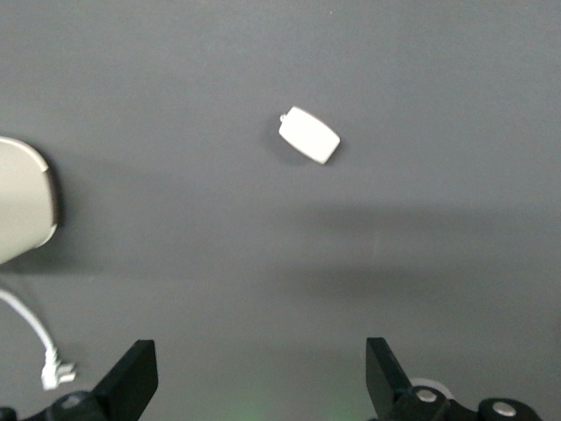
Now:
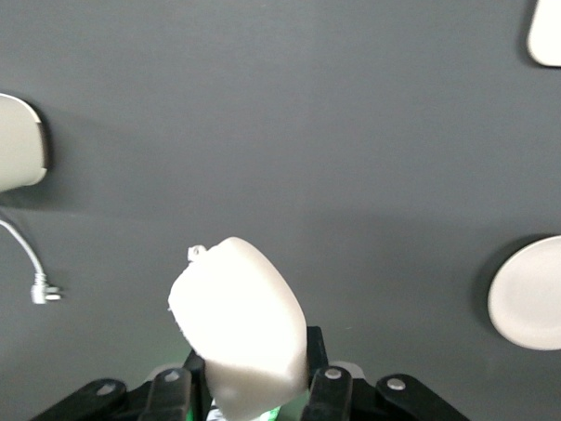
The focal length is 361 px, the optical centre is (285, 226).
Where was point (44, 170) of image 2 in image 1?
[54, 228]
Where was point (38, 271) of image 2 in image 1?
[48, 348]
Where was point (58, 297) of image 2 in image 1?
[74, 377]
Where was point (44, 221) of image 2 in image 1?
[53, 288]
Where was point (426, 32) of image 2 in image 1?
[536, 37]
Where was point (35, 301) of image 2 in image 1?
[47, 386]
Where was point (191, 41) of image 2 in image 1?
[240, 60]
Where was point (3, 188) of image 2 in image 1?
[5, 259]
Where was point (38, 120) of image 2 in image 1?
[45, 168]
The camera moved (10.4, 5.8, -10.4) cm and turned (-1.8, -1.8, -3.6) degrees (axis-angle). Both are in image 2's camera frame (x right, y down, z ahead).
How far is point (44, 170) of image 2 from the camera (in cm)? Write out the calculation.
Same point in image 1: (54, 228)
Lens distortion: small
With the camera's turn undone = (54, 228) rotated by (1.8, 1.8, 3.6) degrees = (70, 203)
Disparity in y = 203 − 170 = 33 px
Pixels from centre = 203 − 226 = -23 px
Depth = (focal length × move down − pixels from centre × move ahead) ÷ disparity = (361 × 5.8 − (-23) × (-10.4)) ÷ 33 = (2093.8 − 239.2) ÷ 33 = 1854.6 ÷ 33 = 56.2 cm
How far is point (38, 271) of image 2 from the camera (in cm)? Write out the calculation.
Same point in image 1: (48, 348)
Lens distortion: small
With the camera's turn undone = (48, 348) rotated by (1.8, 1.8, 3.6) degrees = (59, 319)
Disparity in y = 319 − 271 = 48 px
Pixels from centre = 319 − 226 = 93 px
Depth = (focal length × move down − pixels from centre × move ahead) ÷ disparity = (361 × 5.8 − 93 × (-10.4)) ÷ 48 = (2093.8 − (-967.2)) ÷ 48 = 3061 ÷ 48 = 63.8 cm
